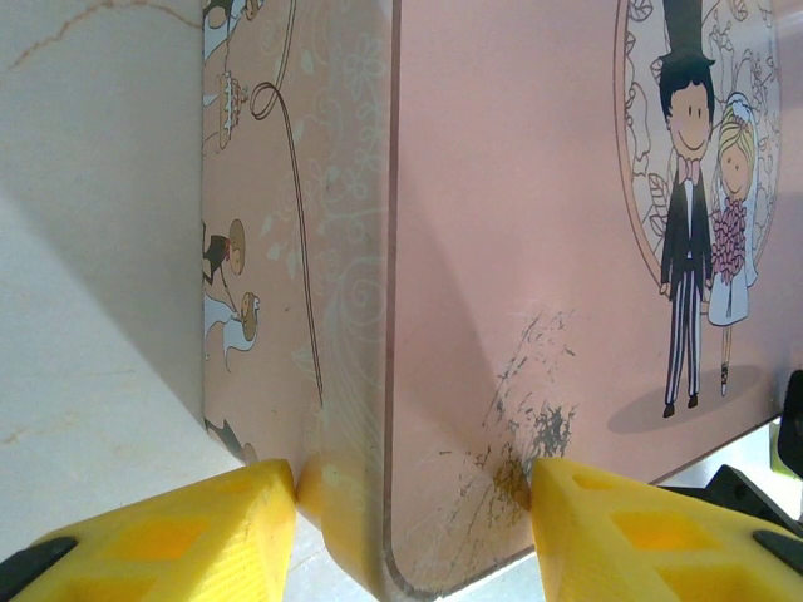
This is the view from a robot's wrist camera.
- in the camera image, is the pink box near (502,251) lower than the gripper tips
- No.
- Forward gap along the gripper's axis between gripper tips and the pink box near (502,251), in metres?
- 0.012 m.
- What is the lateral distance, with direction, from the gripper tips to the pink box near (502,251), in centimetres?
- Right by 1.6 cm.
